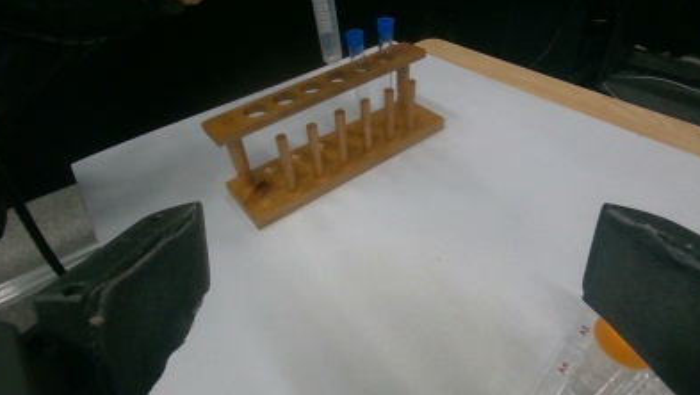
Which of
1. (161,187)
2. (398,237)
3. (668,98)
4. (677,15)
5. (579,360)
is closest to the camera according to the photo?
(579,360)

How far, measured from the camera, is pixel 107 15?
0.934 feet

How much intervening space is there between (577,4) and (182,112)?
4.543 ft

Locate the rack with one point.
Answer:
(335, 134)

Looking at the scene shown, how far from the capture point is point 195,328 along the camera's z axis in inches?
11.10

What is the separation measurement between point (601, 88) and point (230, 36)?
4.920ft

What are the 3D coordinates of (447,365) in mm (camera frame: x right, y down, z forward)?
(62, 107, 246)

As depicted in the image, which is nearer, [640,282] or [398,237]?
[640,282]

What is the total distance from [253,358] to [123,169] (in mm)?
296

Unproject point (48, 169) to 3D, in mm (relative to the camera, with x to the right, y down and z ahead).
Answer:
(-913, -84, 1178)

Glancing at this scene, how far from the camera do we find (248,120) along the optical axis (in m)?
0.331

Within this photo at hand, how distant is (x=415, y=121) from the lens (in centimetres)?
43.5

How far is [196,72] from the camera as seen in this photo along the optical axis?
3.716 ft

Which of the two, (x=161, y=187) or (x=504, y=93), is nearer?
(x=161, y=187)

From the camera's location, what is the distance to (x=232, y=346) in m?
0.269

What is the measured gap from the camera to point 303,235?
0.341 metres

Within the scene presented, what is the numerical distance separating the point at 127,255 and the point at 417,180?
0.335 m

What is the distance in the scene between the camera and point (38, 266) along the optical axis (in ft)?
4.028
